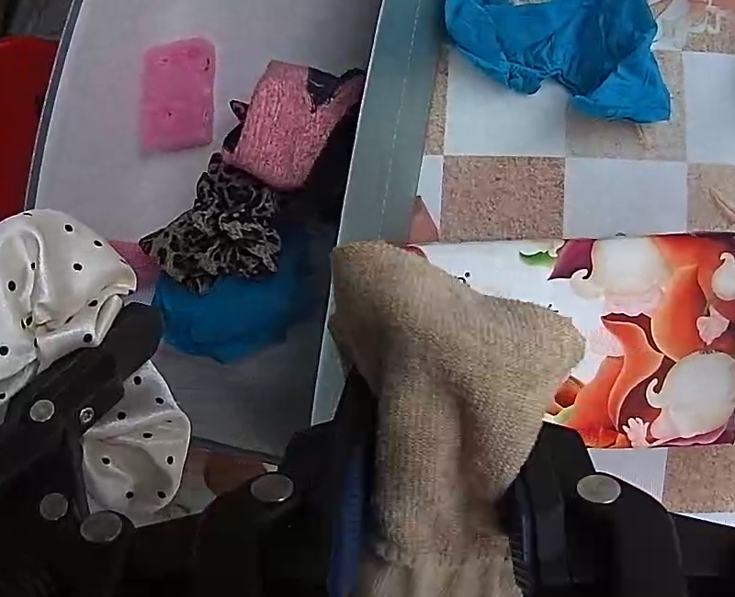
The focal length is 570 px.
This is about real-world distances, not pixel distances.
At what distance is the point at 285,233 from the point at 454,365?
0.693ft

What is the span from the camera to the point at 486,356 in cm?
9.1

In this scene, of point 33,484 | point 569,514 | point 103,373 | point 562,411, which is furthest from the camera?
point 562,411

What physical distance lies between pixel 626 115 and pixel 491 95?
7.8 centimetres

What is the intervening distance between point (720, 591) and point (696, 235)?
0.583 feet

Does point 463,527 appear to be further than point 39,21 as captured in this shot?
No

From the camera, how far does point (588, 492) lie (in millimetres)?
78

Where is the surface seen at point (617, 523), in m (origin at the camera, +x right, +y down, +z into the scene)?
(0.034, 0.033, 0.070)

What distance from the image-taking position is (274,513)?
0.259 ft

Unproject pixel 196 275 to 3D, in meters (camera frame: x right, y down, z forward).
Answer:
(-0.089, -0.010, 0.286)

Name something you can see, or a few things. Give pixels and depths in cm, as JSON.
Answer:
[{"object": "blue crumpled cloth", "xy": [561, 31], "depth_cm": 25.8}, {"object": "printed tissue pack", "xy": [653, 334], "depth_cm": 20.6}, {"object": "tan knitted sock", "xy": [442, 389], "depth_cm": 9.3}]

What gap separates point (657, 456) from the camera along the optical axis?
0.26 meters

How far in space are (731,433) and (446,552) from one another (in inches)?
6.96

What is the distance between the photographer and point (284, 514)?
3.12 inches

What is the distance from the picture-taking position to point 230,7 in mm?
341

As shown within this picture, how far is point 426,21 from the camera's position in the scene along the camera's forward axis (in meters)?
0.26

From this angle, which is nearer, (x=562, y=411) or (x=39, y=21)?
(x=562, y=411)

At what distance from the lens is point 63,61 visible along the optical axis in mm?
277
